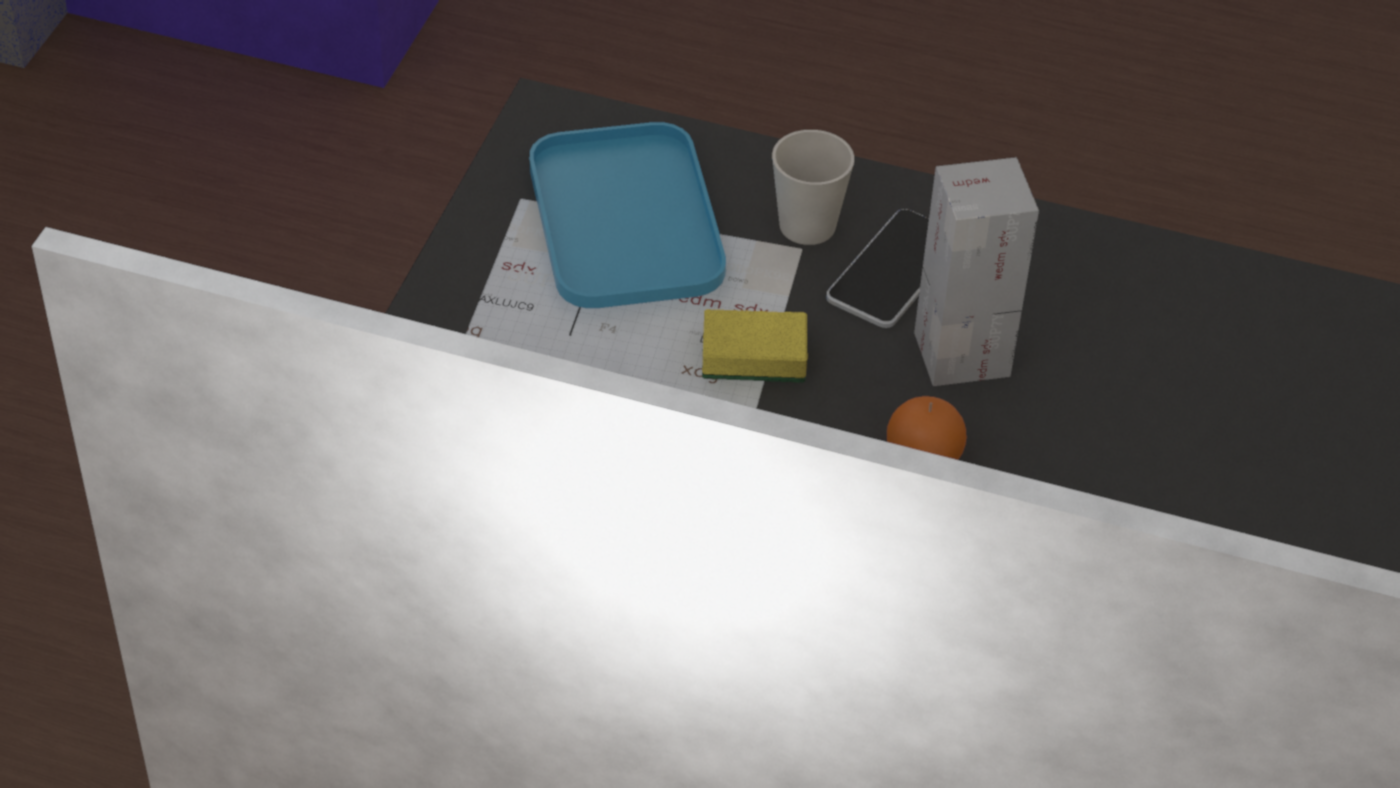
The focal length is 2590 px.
Q1. Under 10 ft from the camera, the phone at <885, 272>? (yes/no)
A1. Yes.

Q2. Estimate the camera's range to the box at <975, 270>. I need it in feet.
A2. About 7.8 ft.

Q3. From the sponge at <754, 345>, how far is the box at <975, 270>? I need it in feet.
A3. About 0.8 ft.

